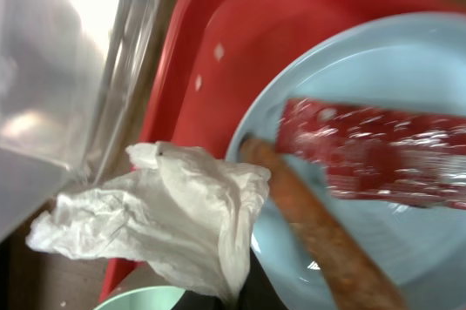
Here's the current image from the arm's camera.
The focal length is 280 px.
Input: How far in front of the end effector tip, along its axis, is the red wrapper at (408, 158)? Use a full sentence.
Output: In the pointing direction, the distance still to close between the jaws and the red wrapper at (408, 158) is 6.0 cm.
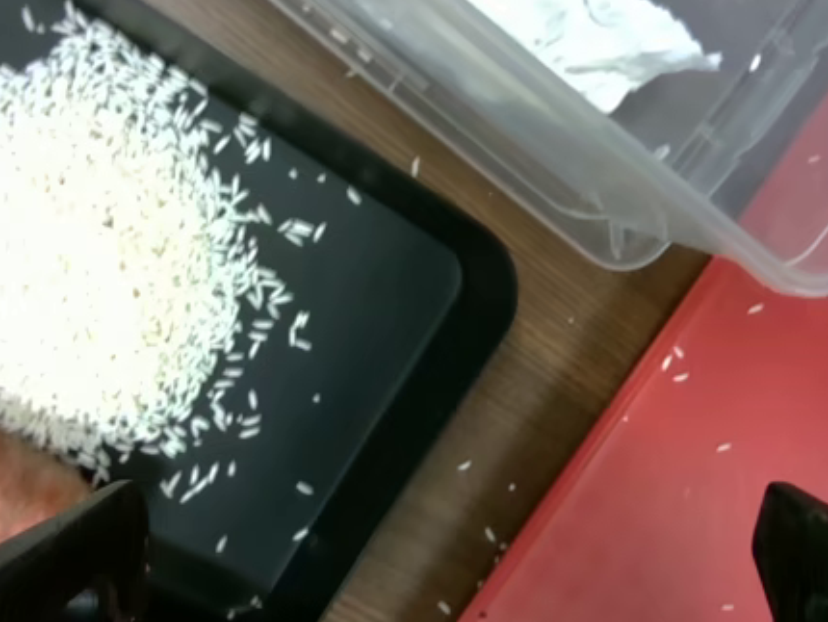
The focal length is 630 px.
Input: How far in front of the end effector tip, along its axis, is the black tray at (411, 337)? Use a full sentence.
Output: In the pointing direction, the distance still to close between the jaws and the black tray at (411, 337) is 13.4 cm.
